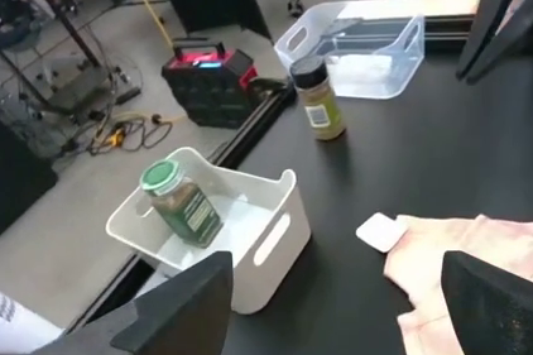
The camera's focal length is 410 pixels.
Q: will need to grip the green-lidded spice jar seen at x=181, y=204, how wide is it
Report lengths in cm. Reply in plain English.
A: Around 5.1 centimeters, I'd say.
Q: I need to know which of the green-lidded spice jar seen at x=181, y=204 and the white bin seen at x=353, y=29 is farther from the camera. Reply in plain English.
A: The white bin.
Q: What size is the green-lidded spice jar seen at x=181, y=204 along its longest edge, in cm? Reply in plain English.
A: That's around 11.3 centimeters.
